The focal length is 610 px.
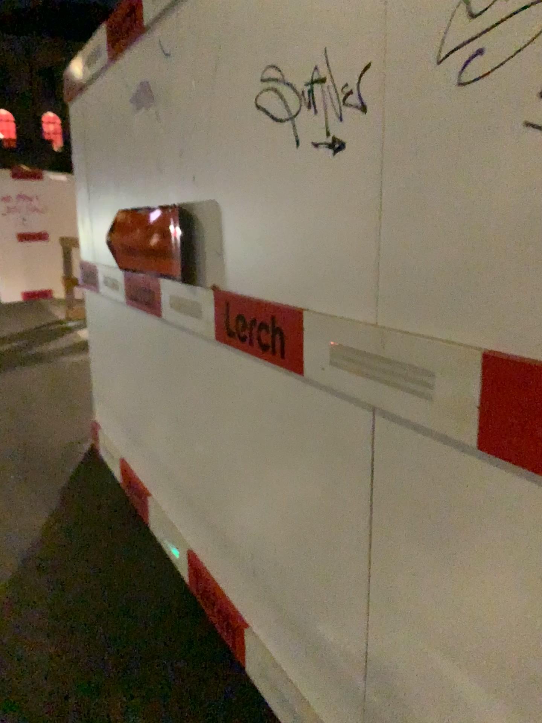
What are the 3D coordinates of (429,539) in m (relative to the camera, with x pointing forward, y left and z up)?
(1.04, -0.27, -0.32)

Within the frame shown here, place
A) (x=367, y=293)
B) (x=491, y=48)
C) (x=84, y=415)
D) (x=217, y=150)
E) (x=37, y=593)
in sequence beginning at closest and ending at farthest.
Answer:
(x=491, y=48), (x=367, y=293), (x=217, y=150), (x=37, y=593), (x=84, y=415)

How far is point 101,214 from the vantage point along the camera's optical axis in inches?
111

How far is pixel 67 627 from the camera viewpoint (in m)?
2.03

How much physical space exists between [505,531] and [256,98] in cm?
106

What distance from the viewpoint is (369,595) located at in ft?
3.98

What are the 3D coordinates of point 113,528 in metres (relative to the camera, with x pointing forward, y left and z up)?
(2.66, 0.69, -0.77)

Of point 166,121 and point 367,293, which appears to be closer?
point 367,293

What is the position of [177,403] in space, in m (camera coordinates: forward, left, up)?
(2.14, 0.33, -0.18)

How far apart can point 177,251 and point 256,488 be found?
797mm

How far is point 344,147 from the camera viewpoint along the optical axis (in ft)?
3.71

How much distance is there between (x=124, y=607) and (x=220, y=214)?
1397 mm

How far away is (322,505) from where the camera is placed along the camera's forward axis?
1344mm

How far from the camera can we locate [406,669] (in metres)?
1.13

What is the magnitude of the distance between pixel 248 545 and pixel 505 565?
967 millimetres

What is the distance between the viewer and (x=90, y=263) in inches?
118

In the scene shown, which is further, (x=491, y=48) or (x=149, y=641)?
(x=149, y=641)

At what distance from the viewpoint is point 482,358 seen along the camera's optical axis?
33.7 inches

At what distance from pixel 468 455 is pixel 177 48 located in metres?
1.48

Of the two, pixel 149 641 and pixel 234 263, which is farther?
pixel 149 641

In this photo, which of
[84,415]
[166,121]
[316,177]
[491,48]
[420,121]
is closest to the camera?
[491,48]

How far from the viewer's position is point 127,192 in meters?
2.46

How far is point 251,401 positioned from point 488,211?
91 cm
